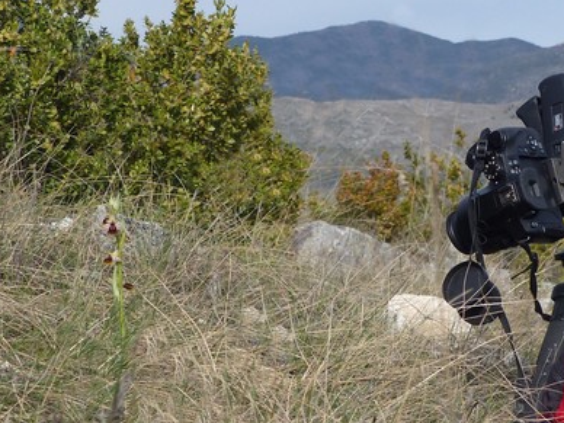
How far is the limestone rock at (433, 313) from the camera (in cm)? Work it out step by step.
Endpoints: (386, 317), (470, 325)
Physical size ≈ 34.0 cm
Size in pixels = √((470 − 386)² + (325 − 317)²) = 84 px
Focal length ≈ 990 px
Distance = focal length × physical size ÷ size in pixels = 990 × 34.0 ÷ 84 = 400.7 cm
